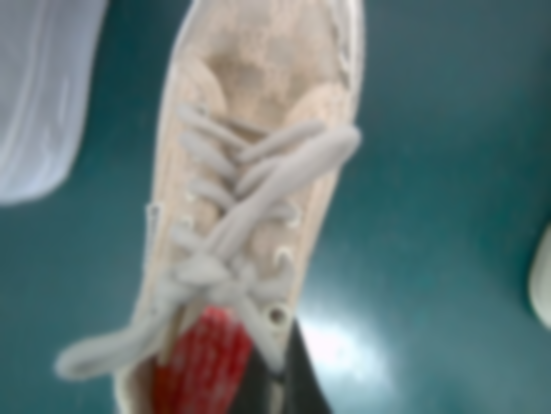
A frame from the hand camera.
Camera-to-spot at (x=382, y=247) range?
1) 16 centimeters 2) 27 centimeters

1)

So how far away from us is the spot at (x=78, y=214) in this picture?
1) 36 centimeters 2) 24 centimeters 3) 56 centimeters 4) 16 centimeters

4)

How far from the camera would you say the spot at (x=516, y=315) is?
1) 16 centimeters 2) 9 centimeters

1)

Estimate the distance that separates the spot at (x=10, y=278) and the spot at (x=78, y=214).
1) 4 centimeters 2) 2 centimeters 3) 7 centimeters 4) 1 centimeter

3)

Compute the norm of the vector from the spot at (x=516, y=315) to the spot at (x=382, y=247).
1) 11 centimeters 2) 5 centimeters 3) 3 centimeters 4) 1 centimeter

1)

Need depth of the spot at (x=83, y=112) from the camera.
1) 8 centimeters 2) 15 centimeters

2)

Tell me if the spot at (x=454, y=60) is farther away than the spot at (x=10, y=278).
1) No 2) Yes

1)

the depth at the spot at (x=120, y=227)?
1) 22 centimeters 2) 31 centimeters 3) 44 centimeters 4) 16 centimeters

4)

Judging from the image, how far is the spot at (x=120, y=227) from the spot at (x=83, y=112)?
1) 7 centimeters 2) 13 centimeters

1)

